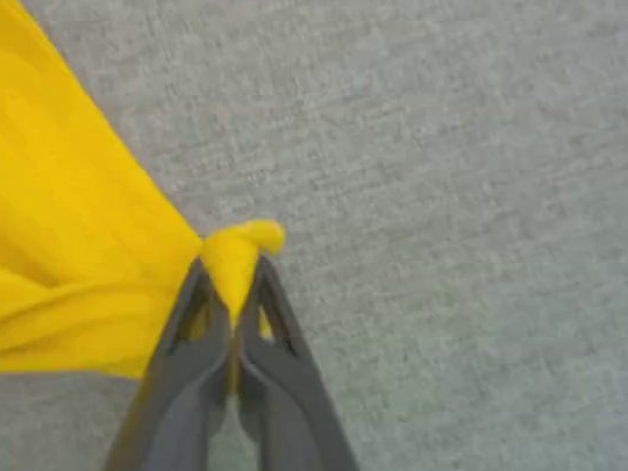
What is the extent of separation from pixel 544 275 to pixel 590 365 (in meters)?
0.019

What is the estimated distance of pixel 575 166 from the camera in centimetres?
12.6

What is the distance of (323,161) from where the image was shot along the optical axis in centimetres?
12.0

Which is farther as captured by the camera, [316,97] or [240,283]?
[316,97]

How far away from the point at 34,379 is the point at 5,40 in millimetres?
73

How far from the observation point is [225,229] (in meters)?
0.116

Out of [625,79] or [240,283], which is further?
[625,79]

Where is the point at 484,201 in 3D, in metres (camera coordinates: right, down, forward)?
(0.034, -0.007, 0.124)

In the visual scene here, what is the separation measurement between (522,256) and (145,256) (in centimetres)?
7.6

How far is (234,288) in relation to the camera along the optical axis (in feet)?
0.321

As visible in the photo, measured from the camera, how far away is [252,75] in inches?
4.65

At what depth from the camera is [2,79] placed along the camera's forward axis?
0.371ft

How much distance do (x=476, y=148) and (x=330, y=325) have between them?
4.7 cm

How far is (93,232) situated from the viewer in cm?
11.3

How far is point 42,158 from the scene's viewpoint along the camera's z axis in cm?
11.4

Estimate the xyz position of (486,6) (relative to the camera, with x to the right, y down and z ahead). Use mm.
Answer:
(36, -48, 126)

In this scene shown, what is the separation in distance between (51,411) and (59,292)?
27mm

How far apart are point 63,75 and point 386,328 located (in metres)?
0.085

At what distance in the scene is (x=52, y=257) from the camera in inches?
4.30

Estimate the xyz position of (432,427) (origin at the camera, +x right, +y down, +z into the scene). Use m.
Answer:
(0.023, 0.038, 0.120)
